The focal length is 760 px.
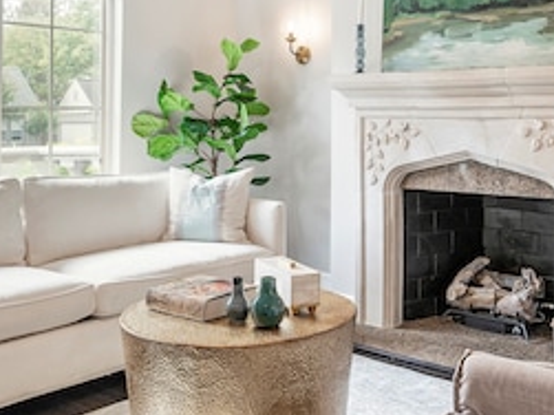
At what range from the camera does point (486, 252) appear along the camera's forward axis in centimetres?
459

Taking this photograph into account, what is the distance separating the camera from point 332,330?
2430 millimetres

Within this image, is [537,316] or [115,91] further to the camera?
[115,91]

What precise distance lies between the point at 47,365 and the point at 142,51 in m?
2.42

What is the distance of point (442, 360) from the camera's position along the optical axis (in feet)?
12.1

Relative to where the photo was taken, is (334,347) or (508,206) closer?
(334,347)

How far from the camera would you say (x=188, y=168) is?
4927 millimetres

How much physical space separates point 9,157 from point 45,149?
0.77ft

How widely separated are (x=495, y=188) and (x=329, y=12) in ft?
5.94

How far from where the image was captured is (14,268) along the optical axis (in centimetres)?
364

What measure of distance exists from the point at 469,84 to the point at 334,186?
113 cm

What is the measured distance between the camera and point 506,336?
4.07m

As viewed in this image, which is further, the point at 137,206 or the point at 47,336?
the point at 137,206

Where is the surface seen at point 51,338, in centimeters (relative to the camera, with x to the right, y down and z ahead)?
(-93, 54, 328)

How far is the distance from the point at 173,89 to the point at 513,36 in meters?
2.45

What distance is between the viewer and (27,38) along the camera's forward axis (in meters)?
4.55

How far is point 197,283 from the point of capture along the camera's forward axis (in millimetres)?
2811

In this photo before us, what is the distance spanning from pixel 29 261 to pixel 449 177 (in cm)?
220

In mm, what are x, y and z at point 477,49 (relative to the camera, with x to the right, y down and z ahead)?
(1038, -814, 3787)

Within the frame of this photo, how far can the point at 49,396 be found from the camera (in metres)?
3.47

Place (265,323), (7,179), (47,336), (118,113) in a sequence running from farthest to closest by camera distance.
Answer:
(118,113), (7,179), (47,336), (265,323)

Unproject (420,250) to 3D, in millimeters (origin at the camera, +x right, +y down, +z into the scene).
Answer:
(848, 251, 4379)

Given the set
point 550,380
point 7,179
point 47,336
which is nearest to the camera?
point 550,380
